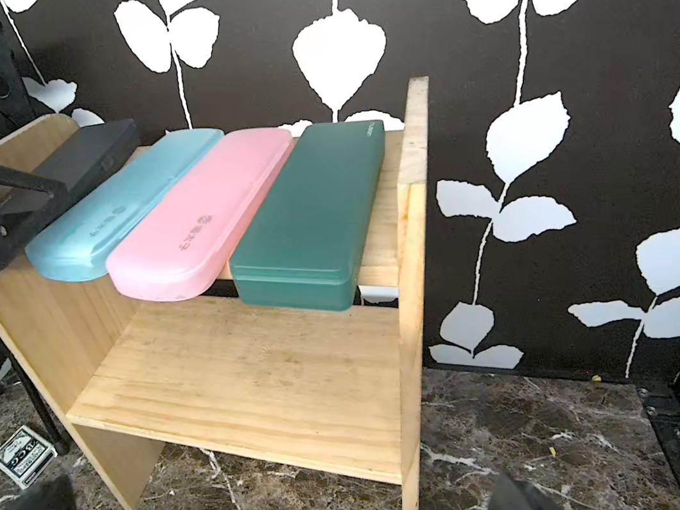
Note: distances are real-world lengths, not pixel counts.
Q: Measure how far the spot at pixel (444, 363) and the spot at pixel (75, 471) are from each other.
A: ~24.5 inches.
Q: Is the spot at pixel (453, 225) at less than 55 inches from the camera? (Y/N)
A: Y.
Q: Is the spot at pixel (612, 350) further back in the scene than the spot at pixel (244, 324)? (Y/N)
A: Y.
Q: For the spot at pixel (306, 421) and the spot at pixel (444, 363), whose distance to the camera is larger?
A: The spot at pixel (444, 363).
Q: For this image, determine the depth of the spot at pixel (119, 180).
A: ~14.0 inches.
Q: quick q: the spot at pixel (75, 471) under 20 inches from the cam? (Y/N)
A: N.
